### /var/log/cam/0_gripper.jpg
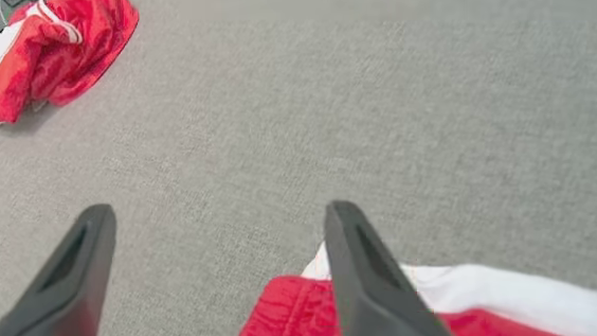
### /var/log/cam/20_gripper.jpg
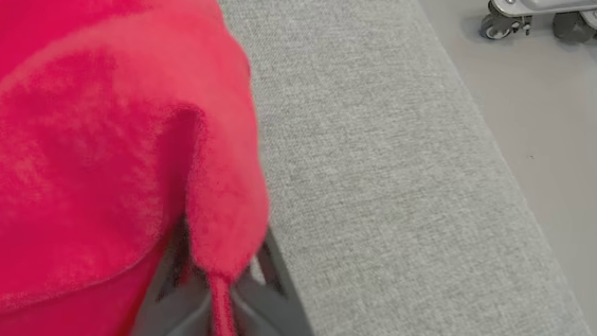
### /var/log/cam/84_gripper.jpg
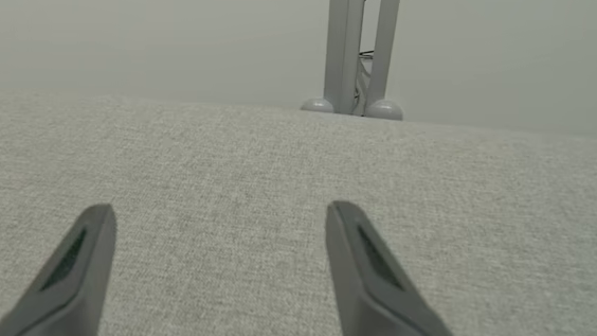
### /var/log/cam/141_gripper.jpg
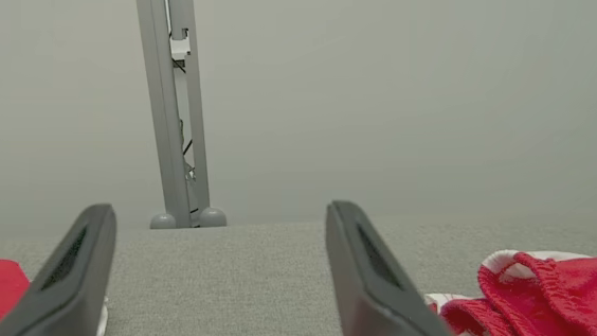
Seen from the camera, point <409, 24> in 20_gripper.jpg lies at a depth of 230 mm.
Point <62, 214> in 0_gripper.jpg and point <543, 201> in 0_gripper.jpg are 275 mm apart.
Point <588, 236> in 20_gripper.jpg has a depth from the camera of 695 mm.
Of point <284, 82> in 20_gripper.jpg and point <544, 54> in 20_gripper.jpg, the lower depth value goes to point <284, 82> in 20_gripper.jpg.
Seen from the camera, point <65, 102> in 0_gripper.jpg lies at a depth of 413 mm.
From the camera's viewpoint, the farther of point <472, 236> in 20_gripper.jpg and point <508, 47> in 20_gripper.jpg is point <508, 47> in 20_gripper.jpg.
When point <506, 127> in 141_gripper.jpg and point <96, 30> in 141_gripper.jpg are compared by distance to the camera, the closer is point <96, 30> in 141_gripper.jpg.
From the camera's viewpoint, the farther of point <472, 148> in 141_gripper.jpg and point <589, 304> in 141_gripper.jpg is point <472, 148> in 141_gripper.jpg.
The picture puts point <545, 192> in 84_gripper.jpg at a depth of 236 mm.
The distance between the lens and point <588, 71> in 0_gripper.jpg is 254 mm.
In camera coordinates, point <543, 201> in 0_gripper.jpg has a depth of 223 mm.
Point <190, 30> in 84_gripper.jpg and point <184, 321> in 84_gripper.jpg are 476 mm apart.
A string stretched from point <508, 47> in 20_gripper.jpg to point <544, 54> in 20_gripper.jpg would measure 57 mm.
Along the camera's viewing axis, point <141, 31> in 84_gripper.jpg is 583 mm out.
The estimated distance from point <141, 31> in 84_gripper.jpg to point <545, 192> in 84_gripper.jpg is 478 mm.
